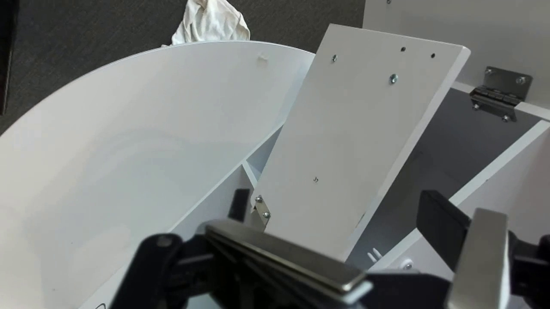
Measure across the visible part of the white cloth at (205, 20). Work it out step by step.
Physical size ≈ 23.6 cm
Endpoints: (181, 22), (243, 18)
Size in the image = √((243 - 181)² + (22 - 18)²) = 62 px
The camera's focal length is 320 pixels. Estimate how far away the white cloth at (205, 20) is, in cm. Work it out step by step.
Distance from the camera = focal length · physical size / size in the image = 320 · 23.6 / 62 = 121.8 cm
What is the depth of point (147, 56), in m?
0.48
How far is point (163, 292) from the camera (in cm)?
9.0
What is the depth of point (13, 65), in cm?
106.7
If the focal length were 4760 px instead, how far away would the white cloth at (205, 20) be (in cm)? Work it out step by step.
Distance from the camera = focal length · physical size / size in the image = 4760 · 23.6 / 62 = 1811.9 cm
